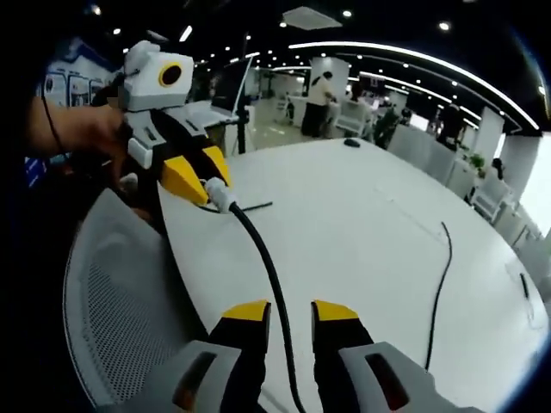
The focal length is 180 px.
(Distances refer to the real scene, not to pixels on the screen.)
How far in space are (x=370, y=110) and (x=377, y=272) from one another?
10.378 feet

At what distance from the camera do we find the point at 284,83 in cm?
467.0

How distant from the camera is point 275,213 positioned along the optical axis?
1.390ft

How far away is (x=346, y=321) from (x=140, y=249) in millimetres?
328

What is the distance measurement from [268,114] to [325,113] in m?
1.884

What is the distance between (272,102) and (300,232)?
5450 millimetres

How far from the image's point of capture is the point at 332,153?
79.1 centimetres

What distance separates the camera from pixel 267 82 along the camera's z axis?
15.389ft

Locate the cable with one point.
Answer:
(269,268)

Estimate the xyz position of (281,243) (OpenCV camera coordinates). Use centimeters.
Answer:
(-0.4, 5.8, 35.7)

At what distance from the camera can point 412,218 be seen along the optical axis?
1.514ft

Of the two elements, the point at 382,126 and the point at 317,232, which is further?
the point at 382,126

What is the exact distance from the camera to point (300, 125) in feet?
12.874

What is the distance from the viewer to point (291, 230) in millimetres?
387

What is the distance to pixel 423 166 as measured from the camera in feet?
2.806

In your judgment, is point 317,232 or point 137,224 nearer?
point 137,224

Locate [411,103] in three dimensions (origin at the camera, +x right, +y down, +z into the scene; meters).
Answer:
(2.542, -2.172, 2.422)

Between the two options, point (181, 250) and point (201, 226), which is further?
point (201, 226)
